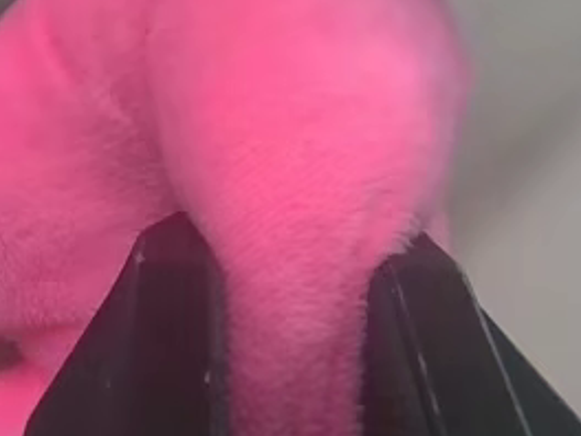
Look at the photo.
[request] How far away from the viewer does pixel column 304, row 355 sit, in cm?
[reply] 7 cm
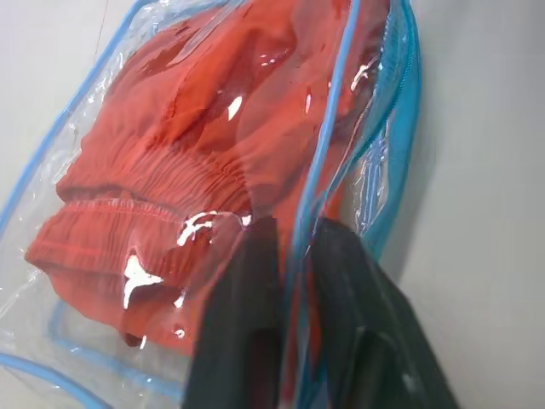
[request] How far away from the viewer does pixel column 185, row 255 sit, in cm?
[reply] 12 cm
